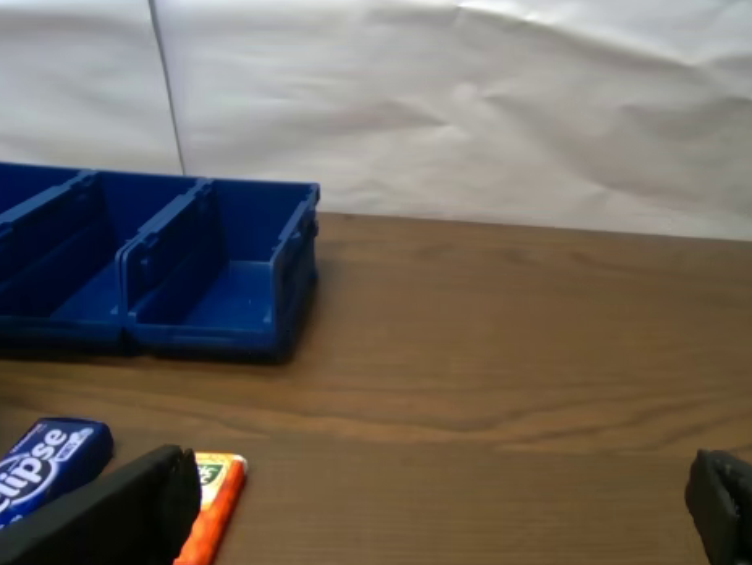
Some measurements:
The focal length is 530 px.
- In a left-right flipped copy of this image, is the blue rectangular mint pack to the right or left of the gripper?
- Right
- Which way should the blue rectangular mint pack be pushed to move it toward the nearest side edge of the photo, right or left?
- Left
